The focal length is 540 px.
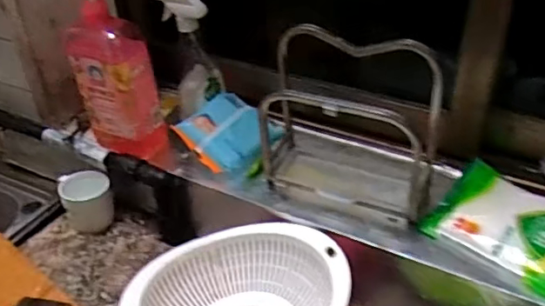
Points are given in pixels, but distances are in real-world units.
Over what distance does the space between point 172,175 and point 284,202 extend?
7.19 inches

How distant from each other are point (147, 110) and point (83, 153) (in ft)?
0.458

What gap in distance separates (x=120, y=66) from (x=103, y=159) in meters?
0.169

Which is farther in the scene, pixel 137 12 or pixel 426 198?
pixel 137 12

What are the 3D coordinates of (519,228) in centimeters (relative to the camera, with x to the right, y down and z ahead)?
(30.4, 9.3, 66.2)

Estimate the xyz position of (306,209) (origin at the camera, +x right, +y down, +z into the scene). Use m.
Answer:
(0.048, 0.079, 0.756)

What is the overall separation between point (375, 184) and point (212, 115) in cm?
27.0

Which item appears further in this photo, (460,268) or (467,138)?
(467,138)

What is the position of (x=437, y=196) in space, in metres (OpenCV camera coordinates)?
(0.228, 0.060, 0.743)

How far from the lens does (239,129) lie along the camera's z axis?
0.825 metres

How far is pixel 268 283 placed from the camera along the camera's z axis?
76.2cm

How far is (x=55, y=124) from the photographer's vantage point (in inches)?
36.35

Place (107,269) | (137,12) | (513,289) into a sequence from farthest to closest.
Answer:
(137,12) > (107,269) > (513,289)

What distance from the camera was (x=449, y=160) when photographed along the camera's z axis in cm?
80.6

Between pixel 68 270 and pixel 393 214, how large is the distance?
498 mm

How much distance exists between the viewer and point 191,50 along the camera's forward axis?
31.70 inches

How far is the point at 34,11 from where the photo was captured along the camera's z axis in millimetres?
823

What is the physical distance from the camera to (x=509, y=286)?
2.053 feet

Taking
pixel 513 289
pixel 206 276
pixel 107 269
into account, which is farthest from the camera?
pixel 107 269

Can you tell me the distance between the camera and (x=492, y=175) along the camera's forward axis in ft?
2.405

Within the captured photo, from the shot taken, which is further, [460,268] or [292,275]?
[292,275]

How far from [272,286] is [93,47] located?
0.426 meters

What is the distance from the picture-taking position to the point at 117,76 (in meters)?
0.764
